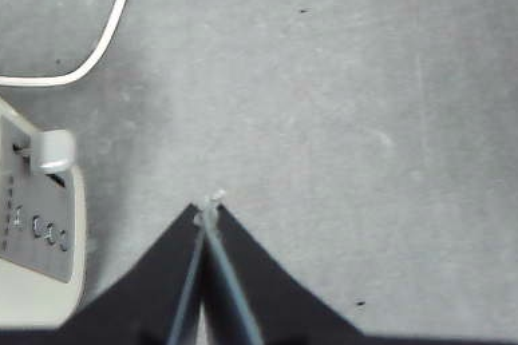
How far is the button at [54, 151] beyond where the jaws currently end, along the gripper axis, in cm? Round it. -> around 20 centimetres
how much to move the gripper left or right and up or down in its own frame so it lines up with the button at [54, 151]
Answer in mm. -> 93 millimetres to the left; 83 millimetres down
